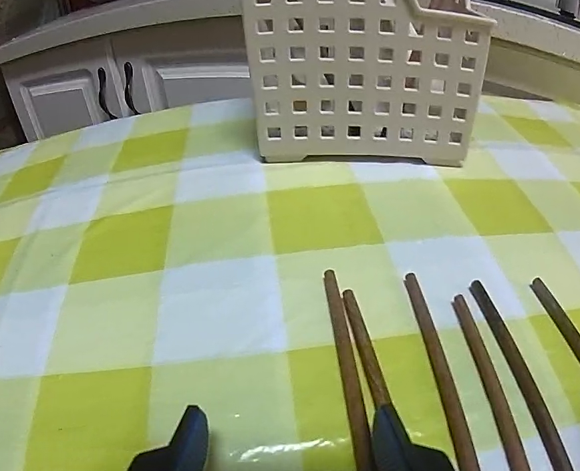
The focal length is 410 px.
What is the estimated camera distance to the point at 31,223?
0.25 m

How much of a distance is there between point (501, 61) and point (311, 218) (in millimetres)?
392

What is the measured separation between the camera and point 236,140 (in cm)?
31.0

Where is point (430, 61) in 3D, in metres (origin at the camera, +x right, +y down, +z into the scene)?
(0.082, -0.107, 0.222)

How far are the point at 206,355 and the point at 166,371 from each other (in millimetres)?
18

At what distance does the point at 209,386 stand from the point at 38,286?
12.7cm

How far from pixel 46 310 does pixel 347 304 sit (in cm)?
15.4

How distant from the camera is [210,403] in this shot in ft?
0.48

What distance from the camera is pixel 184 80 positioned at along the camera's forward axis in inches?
25.16

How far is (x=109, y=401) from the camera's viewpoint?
14.6 cm

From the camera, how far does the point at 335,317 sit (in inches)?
6.79

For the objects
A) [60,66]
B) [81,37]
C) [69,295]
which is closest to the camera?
[69,295]

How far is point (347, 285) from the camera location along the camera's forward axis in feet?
0.62

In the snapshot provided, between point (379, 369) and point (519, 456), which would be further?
point (379, 369)

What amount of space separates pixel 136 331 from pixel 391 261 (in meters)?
0.13

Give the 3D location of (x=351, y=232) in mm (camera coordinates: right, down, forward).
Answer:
(32, -2, 218)

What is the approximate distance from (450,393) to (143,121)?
0.34 metres

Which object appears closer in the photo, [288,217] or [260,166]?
[288,217]

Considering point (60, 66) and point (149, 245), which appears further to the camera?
point (60, 66)

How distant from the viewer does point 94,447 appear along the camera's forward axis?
5.13 inches

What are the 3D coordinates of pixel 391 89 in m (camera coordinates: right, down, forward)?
(0.061, -0.092, 0.237)

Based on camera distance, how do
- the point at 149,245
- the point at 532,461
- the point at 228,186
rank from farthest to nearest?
the point at 228,186 → the point at 149,245 → the point at 532,461

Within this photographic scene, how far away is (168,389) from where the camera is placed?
150 mm
